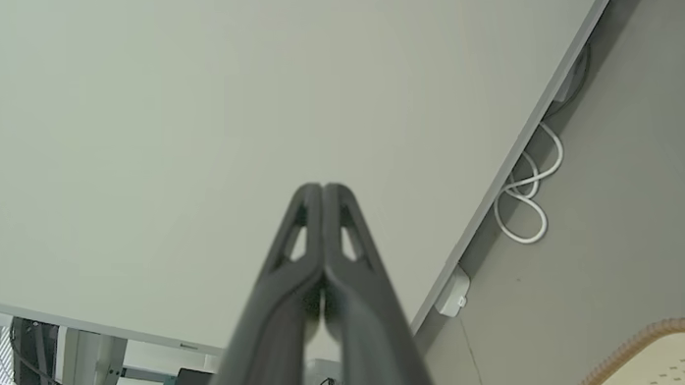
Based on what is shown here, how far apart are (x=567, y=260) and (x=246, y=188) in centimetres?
51.7

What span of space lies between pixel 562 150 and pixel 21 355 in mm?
1188

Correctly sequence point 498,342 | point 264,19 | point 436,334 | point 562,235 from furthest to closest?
point 436,334, point 498,342, point 562,235, point 264,19

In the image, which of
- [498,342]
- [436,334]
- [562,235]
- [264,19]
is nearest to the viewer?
[264,19]

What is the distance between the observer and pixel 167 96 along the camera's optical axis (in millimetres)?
700

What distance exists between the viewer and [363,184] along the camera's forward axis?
0.807 metres

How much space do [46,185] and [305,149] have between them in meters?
0.424

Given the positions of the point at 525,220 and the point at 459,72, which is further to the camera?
the point at 525,220

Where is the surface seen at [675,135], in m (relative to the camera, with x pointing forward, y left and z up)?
(0.609, -0.421, 0.073)

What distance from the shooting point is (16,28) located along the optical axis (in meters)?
0.627

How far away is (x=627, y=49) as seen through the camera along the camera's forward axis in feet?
2.351

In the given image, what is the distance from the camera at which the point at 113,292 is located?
886 mm

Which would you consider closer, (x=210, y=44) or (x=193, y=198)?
(x=210, y=44)

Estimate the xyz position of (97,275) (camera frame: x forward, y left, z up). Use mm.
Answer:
(862, 447, -151)

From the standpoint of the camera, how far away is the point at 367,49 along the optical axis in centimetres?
69.3

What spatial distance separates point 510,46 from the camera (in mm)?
711

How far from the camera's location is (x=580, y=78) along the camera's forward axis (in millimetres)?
794

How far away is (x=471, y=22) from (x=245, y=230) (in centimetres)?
49.7

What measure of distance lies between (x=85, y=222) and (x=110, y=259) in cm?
8.5

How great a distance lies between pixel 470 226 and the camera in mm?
878

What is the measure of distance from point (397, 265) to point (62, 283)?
61.9 cm

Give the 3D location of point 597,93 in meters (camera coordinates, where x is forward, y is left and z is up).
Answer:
(0.760, -0.401, 0.156)

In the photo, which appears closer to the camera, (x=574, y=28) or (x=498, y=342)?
(x=574, y=28)
